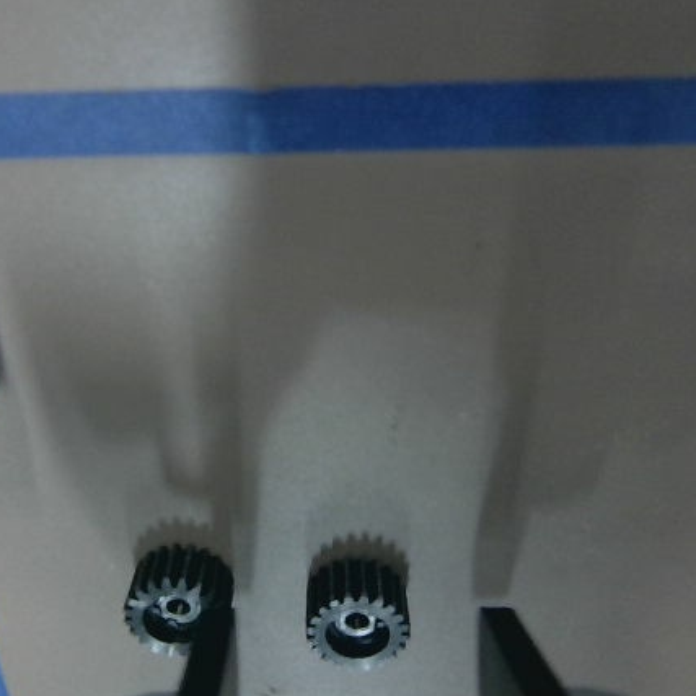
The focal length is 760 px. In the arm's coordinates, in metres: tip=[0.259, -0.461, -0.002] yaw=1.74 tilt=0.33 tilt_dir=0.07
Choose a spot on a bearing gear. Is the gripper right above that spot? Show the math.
Bearing gear: at (183, 581)
Going straight down, the gripper lands at: (356, 650)
Offset right in the image ≈ -0.035 m
Offset up in the image ≈ 0.019 m
Image right, in the arm's axes = (cos(yaw), sin(yaw)) = (cos(1.74), sin(1.74)) = (-0.168, 0.986)
Image up, in the arm's axes = (-sin(yaw), cos(yaw)) = (-0.986, -0.168)
Move = offset right × image right + offset up × image up = -0.035 × (-0.168, 0.986) + 0.019 × (-0.986, -0.168) = (-0.013, -0.038) m
New position = tip + move = (0.259, -0.461) + (-0.013, -0.038) = (0.246, -0.499) m
Distance to move = √((-0.013)² + (-0.038)²) = 0.040 m
Lined up (within 0.02 m)? 0.040 ≥ 0.02, so no
